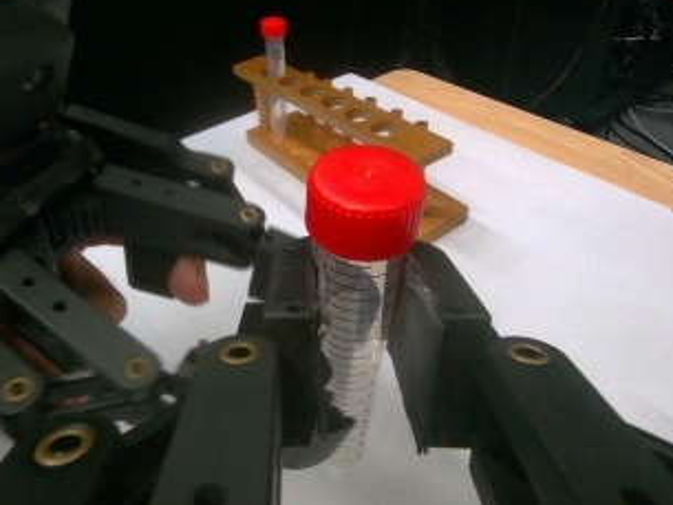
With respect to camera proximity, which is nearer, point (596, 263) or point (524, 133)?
point (596, 263)

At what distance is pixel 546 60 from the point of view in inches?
56.14

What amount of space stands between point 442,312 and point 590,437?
2.6cm

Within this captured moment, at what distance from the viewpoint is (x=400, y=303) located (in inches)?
3.56

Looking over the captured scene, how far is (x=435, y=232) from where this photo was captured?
1.218ft

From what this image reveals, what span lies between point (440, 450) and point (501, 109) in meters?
0.44

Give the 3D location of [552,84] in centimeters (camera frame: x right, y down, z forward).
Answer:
(64.0, -49.9, 146.0)

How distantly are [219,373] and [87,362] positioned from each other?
0.06m

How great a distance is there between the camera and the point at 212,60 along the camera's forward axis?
1082mm

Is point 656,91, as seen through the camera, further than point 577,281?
Yes

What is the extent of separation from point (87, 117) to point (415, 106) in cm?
44.7

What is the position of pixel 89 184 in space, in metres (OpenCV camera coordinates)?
(-0.074, -0.021, 0.139)

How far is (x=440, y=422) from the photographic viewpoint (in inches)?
3.14

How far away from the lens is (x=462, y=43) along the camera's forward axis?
1.51 meters

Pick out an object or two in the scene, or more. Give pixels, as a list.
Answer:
- upright clear tube [354,320]

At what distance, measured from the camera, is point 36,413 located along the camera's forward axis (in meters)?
0.10

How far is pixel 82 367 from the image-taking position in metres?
0.10

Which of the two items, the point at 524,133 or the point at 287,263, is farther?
the point at 524,133
